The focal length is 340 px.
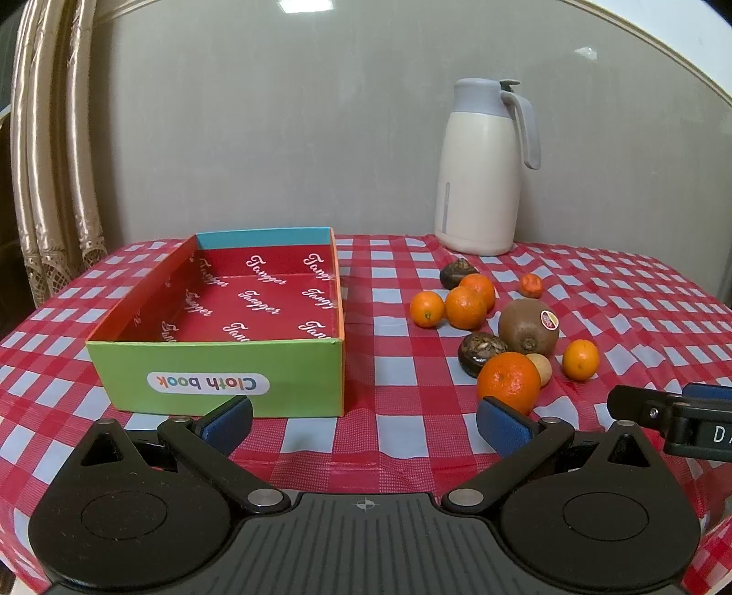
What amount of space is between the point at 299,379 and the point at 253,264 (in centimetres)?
23.5

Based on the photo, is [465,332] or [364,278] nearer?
[465,332]

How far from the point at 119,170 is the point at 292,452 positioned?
26.25 inches

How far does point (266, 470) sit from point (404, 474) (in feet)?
0.236

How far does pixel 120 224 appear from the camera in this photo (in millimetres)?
557

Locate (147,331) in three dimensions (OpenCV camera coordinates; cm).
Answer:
(-17.7, 1.2, 23.9)

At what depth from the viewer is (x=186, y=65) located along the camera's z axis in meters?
0.423

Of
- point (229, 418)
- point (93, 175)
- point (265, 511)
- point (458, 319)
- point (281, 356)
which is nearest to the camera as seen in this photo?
point (265, 511)

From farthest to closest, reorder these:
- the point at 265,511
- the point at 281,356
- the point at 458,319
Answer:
the point at 458,319 → the point at 281,356 → the point at 265,511

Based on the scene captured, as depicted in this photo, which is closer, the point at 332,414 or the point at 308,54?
the point at 332,414

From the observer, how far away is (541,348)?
0.232 metres

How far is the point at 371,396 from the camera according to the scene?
21.6 cm

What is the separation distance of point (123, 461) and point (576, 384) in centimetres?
27.1

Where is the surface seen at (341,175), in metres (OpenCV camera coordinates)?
(-0.038, -0.233, 0.534)

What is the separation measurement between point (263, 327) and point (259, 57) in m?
0.473

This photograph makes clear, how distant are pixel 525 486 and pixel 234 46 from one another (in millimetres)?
661

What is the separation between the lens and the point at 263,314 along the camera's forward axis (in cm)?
30.3

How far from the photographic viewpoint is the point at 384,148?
1.678 feet

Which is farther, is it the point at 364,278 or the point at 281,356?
the point at 364,278

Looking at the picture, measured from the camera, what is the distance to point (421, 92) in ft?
1.523

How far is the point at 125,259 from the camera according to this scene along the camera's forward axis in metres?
0.451

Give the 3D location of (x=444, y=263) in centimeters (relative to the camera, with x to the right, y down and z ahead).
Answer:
(10.2, -6.8, 42.9)

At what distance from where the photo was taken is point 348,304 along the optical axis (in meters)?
0.329
